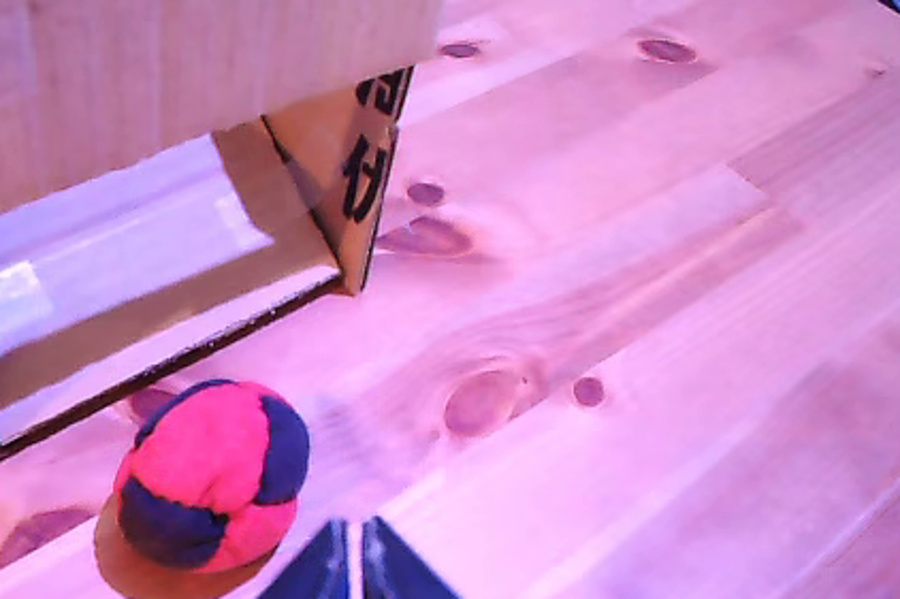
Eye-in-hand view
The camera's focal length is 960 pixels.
Prompt: Quick check: width of the footbag in mm? Just the number.
Response: 49

Prompt: Tell me which of the footbag and the dice tower sits nearer to the lens.
Response: dice tower

Prompt: How far is the dice tower at (161,9) away from the footbag at (214,472) in mm? Just the number.
Response: 118

